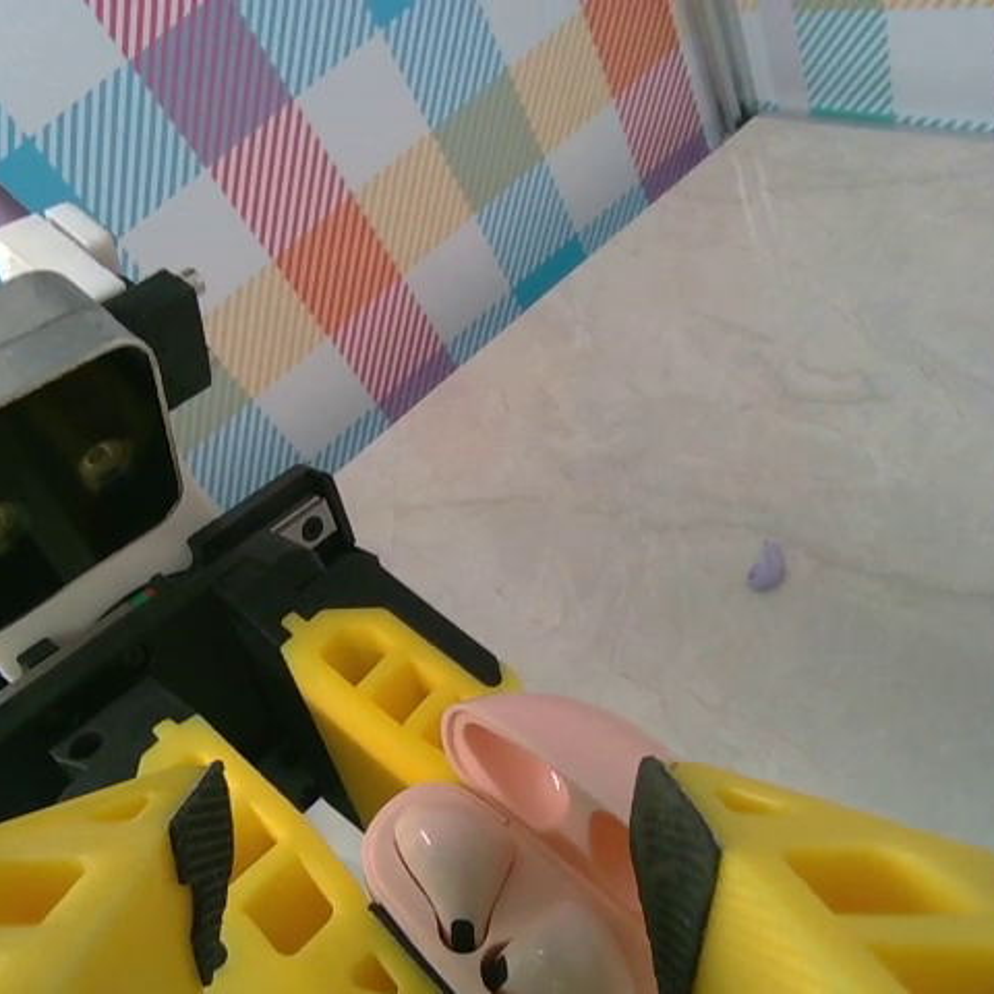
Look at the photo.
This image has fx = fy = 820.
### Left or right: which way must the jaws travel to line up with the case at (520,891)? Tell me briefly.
Looks like right.

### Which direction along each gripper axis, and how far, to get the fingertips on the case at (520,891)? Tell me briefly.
Go 1.2 cm right, 2.2 cm down and 0.6 cm forward.

